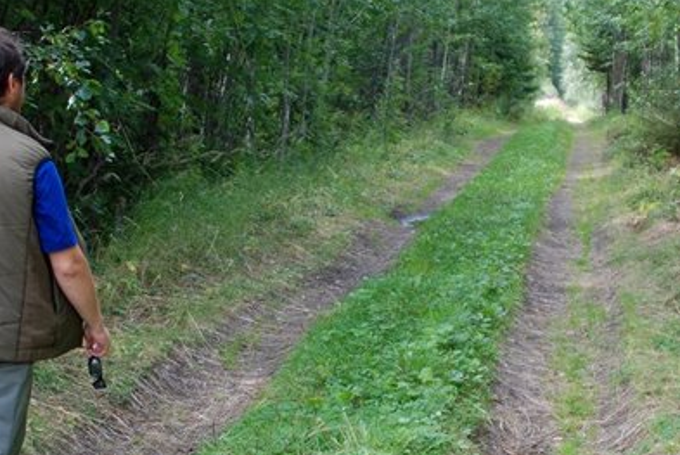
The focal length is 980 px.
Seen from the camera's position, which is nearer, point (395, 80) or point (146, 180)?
point (146, 180)

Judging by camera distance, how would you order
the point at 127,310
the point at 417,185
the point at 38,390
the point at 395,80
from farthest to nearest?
the point at 395,80, the point at 417,185, the point at 127,310, the point at 38,390

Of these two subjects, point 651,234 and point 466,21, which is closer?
point 651,234

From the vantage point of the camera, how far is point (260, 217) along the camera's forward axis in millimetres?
11505

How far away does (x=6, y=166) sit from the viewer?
3675 millimetres

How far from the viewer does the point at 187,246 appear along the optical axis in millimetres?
9330

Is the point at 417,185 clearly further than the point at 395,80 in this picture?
No

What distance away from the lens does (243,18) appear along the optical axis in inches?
437

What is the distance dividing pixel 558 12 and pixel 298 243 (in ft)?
178

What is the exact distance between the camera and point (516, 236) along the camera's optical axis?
11.9 meters

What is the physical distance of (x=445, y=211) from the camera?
14184 millimetres

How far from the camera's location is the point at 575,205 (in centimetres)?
1636

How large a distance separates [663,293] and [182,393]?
14.7ft

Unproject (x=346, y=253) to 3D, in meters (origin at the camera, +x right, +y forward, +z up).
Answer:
(0.08, 11.34, -0.30)

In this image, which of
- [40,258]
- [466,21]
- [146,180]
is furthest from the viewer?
[466,21]

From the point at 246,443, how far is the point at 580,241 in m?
8.44

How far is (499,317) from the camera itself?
26.4 feet

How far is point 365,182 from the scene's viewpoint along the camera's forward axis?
15.9 meters

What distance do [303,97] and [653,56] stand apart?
56.6ft

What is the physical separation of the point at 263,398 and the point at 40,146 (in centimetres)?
307

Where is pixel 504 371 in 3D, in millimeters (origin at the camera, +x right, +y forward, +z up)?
(1204, 7074, -1051)

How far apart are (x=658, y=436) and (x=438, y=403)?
4.23 feet

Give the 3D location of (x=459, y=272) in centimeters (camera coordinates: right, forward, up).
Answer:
(117, 956, -44)
